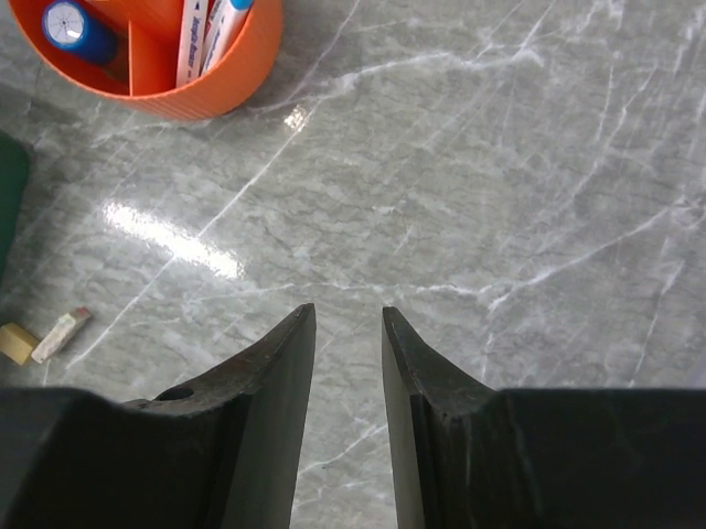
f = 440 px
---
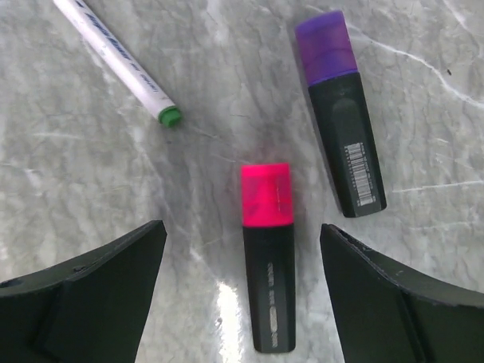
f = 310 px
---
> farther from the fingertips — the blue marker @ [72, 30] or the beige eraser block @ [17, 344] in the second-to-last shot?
The beige eraser block.
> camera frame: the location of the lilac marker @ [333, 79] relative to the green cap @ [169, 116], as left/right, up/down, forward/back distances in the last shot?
Right: 3in, then up: 1in, then back: 0in.
